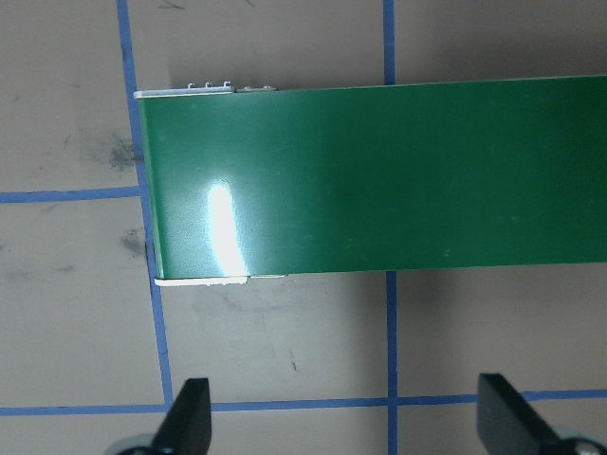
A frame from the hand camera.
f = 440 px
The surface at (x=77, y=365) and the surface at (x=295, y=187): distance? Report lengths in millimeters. 317 mm
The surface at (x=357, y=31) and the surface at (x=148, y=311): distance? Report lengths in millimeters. 345 mm
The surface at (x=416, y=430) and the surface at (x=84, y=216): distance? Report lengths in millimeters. 415 mm
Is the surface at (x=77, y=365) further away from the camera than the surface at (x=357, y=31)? yes
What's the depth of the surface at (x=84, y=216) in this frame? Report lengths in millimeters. 439 mm
